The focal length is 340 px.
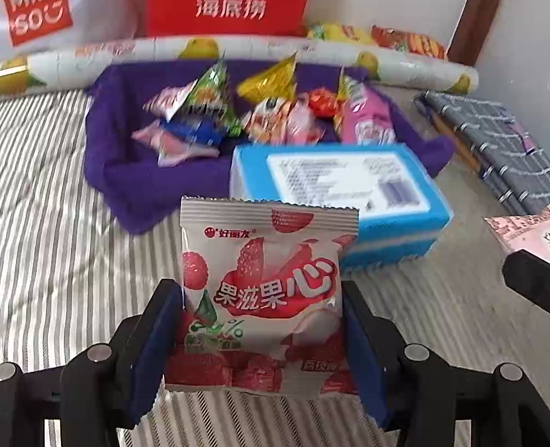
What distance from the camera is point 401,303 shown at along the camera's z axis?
0.25 meters

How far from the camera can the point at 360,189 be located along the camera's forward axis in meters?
0.23

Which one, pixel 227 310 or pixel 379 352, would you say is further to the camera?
pixel 227 310

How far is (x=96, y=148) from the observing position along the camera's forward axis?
237 mm

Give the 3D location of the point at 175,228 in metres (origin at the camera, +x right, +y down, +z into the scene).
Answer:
(-0.077, 0.004, 0.254)

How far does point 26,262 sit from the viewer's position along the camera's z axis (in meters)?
0.20

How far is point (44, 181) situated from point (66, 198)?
38 mm

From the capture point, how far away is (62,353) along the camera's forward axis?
17.2 cm

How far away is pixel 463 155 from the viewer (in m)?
0.41

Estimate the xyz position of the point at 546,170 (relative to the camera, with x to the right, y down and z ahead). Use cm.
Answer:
(44.9, -7.6, 41.8)

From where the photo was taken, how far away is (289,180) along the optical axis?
0.22 metres

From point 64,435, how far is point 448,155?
0.39m

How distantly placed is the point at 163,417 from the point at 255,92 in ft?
0.91

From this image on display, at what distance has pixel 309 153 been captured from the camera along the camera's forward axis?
24.6cm

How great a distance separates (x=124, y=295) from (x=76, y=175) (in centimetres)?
13.5

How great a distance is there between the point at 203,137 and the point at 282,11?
0.28 meters

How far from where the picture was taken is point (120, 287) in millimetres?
212

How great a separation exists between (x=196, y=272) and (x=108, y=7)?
40.1cm

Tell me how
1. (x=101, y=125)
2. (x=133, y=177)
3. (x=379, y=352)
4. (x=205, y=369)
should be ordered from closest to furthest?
(x=379, y=352) < (x=205, y=369) < (x=133, y=177) < (x=101, y=125)

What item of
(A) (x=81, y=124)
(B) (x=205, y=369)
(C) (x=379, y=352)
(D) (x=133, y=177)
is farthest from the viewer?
(A) (x=81, y=124)

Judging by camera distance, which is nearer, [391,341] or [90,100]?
[391,341]

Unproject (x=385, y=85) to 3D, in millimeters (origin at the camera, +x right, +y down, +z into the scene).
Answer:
(187, -227, 511)

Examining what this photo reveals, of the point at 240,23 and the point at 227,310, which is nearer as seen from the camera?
the point at 227,310
